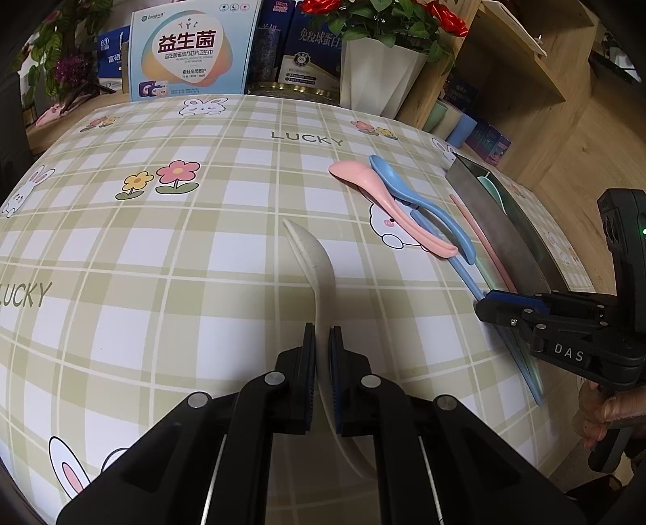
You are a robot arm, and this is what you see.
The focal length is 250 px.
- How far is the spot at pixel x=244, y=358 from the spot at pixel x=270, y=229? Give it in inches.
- 4in
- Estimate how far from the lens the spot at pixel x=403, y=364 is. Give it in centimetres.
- 13cm
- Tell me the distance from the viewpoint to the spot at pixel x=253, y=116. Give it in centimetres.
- 29cm
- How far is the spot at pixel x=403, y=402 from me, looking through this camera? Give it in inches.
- 3in
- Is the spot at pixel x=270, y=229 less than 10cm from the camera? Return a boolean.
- false
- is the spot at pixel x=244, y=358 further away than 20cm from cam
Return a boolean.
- false
